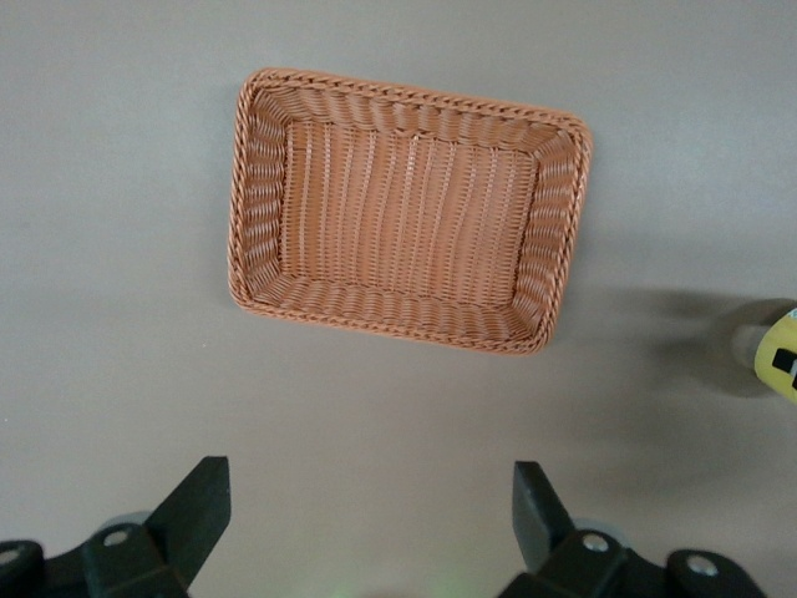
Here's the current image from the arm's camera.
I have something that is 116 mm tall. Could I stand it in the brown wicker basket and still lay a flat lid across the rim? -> No.
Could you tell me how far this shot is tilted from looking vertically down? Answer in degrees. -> 13
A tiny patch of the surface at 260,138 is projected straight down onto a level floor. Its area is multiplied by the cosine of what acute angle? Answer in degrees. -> 66
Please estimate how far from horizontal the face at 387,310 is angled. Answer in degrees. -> 66
